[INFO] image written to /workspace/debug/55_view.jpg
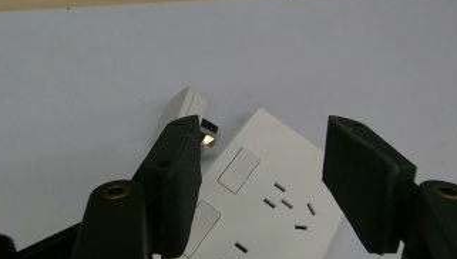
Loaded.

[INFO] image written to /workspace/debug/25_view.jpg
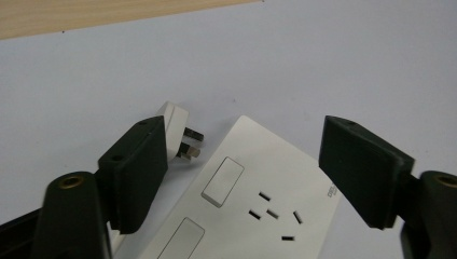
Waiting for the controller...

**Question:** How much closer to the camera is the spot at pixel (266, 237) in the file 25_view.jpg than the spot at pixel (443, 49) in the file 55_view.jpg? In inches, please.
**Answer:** 7.4 in

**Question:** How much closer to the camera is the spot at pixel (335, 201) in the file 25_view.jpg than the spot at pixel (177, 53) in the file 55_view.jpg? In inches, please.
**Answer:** 4.2 in

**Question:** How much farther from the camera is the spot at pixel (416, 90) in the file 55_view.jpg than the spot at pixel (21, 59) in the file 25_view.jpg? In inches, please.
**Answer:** 3.8 in

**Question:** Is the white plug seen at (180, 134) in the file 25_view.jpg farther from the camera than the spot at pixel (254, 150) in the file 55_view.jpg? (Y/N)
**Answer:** N

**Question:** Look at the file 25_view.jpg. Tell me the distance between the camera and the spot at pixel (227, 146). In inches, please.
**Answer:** 6.1 in

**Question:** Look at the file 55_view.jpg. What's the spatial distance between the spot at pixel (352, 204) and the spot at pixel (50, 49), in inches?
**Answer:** 9.4 in

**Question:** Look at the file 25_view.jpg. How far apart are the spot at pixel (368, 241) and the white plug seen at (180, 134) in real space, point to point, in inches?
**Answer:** 5.9 in

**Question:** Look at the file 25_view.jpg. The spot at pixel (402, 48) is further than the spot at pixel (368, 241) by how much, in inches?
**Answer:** 3.6 in

